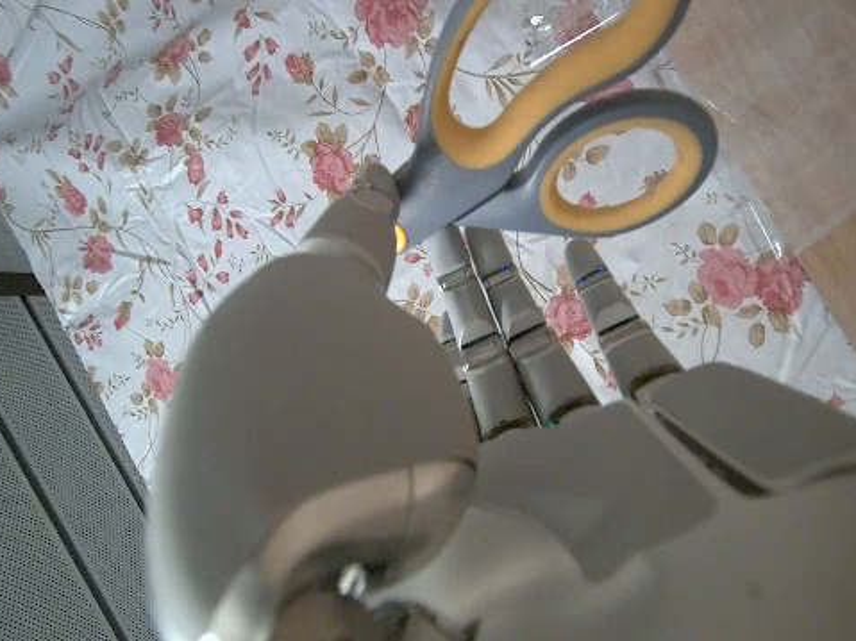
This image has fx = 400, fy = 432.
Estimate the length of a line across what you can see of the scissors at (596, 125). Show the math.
Physical size ≈ 8.1 cm
Edges: (420, 125), (713, 125)
Size in pixels = 713 - 420 = 293 px
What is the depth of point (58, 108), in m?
0.607
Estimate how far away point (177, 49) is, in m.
0.546
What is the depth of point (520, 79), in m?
0.450
